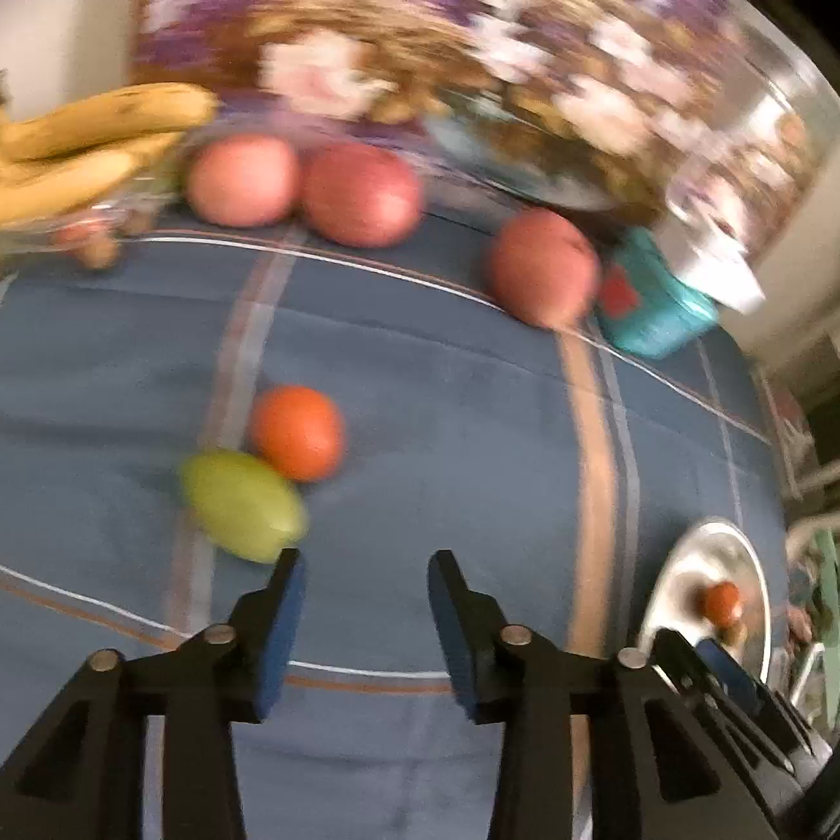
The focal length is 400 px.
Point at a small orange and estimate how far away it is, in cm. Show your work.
Location: (296, 427)
Endpoints: (250, 433), (344, 433)
Span in the image = 344 − 250 = 94 px
True span ≈ 3.9 cm
Depth = focal length × true span ÷ span in the image = 400 × 3.9 ÷ 94 = 16.6 cm
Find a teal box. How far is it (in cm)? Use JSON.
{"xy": [648, 313], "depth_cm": 23.0}
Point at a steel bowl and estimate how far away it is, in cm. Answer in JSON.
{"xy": [677, 602], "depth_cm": 20.3}
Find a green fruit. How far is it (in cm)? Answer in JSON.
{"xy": [246, 508], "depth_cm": 14.0}
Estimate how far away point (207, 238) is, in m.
0.21
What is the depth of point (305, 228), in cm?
23.5
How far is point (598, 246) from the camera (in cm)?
26.9
